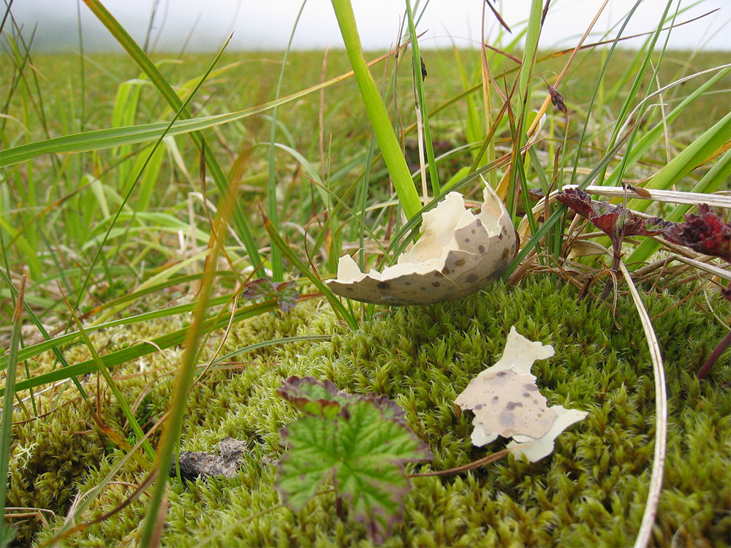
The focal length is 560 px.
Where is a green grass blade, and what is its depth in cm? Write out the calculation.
Position in the image: (111, 384)
Opposite edges: (64, 298), (153, 459)
Size in pixels = √((153 − 64)² + (459 − 298)²) = 184 px
Real size ≈ 5.5 cm
Depth = focal length × real size / size in pixels = 560 × 5.5 / 184 = 16.7 cm
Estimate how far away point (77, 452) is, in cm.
20.3
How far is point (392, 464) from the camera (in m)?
0.13
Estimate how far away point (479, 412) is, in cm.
14.9
